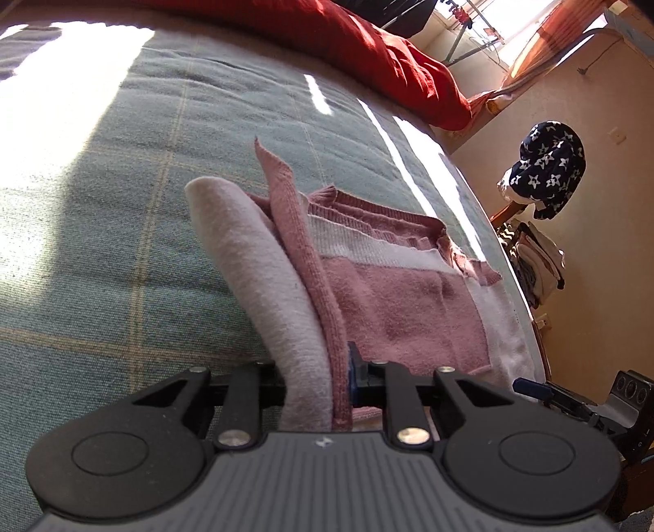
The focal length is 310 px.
farther from camera: the surface at (x=323, y=137) than the surface at (x=111, y=74)? (Y/N)
Answer:
Y
So how far away from us is the surface at (x=468, y=76) in this picture in centimetres? Round it.
Answer:
174 centimetres
How much is the distance from the surface at (x=204, y=269) to the surface at (x=155, y=91) in centimetres? Round it.
Answer:
22 centimetres
Which is closer: the surface at (x=406, y=35), the surface at (x=204, y=269)?
Answer:
the surface at (x=204, y=269)
